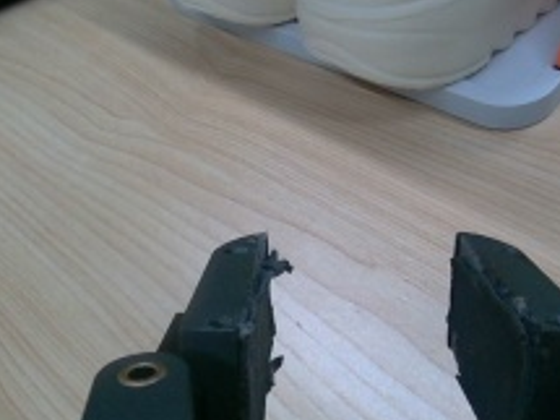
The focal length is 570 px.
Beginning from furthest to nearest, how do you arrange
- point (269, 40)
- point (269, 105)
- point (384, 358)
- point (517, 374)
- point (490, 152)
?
point (269, 40) > point (269, 105) > point (490, 152) > point (384, 358) > point (517, 374)

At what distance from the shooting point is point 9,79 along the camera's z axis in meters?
0.347

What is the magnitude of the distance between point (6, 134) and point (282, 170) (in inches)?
6.40

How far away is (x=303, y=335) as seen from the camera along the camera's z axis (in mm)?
193

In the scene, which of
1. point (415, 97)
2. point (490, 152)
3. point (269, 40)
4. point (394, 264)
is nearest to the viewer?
point (394, 264)

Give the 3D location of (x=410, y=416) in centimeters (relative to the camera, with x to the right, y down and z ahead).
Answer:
(4.0, 6.3, 16.6)

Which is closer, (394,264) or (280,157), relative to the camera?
(394,264)

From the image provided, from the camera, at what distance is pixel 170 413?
6.3cm

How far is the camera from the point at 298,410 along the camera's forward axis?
6.93 inches

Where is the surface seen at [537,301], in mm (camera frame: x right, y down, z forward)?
(35, 12, 75)

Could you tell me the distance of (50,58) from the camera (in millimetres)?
350

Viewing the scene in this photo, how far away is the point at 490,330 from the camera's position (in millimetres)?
81

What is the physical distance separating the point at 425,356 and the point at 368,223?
0.059m

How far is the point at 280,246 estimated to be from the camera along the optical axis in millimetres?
219

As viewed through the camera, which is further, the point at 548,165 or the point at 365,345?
the point at 548,165

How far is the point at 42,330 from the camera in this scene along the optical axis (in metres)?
0.223

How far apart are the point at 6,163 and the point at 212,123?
0.109 metres

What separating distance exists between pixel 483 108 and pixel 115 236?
160 mm

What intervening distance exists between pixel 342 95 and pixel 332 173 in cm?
4.8

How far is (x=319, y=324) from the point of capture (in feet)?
0.635

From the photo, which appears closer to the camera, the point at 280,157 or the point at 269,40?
the point at 280,157

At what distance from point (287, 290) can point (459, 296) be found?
11.3 cm

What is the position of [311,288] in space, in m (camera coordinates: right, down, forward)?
(0.012, 0.028, 0.204)
